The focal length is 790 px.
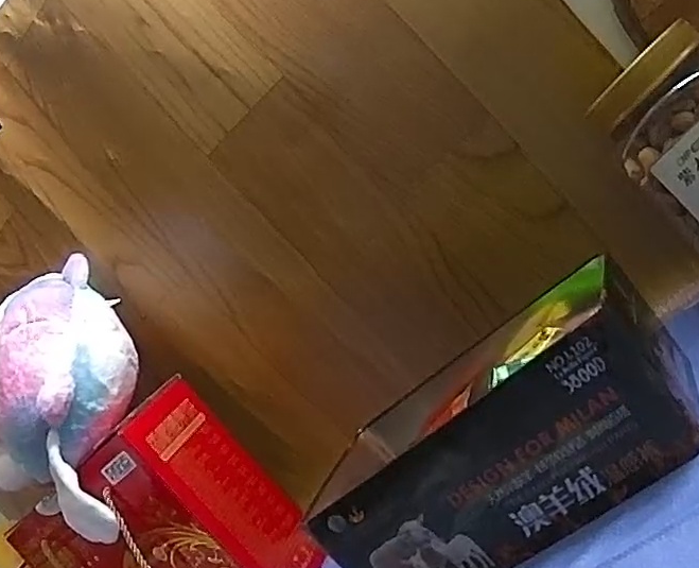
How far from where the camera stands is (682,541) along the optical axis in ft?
0.92

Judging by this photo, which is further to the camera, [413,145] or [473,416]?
[413,145]

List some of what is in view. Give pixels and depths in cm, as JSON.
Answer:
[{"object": "red gift box", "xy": [184, 526], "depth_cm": 56.1}, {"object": "black open tin box", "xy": [508, 493], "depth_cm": 36.5}]

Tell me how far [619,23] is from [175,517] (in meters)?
0.47

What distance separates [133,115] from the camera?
59.8 cm

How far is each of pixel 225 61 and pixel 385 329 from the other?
0.23 meters

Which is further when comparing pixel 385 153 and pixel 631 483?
pixel 385 153

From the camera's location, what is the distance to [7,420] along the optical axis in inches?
21.68

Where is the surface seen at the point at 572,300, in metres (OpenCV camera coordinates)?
(0.130, 0.008, 0.454)

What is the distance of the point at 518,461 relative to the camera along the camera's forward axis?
359mm

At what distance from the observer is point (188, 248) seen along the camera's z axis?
0.63 m

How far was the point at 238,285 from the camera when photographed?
0.62 meters

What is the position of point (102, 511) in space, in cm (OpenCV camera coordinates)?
(-18.2, 15.8, 53.9)

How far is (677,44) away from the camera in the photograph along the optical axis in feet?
1.32

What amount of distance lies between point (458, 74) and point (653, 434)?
288mm

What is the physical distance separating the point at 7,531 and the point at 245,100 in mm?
424

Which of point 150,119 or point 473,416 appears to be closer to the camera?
point 473,416

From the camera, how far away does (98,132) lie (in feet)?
2.01
